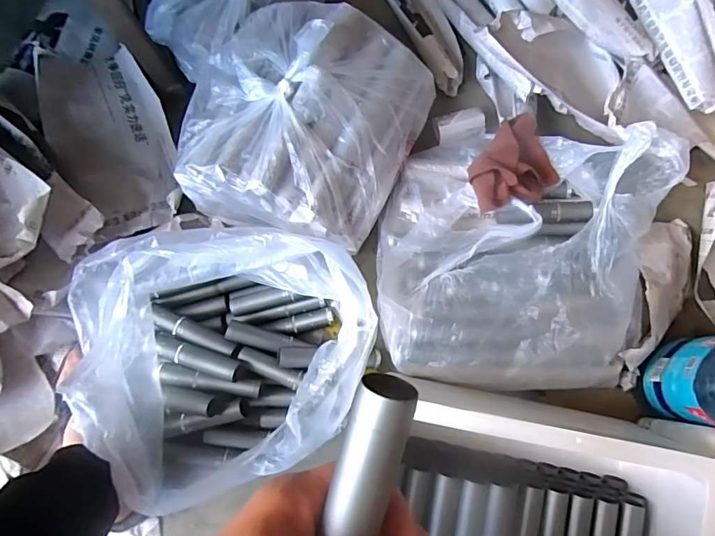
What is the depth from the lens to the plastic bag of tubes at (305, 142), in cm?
60.5
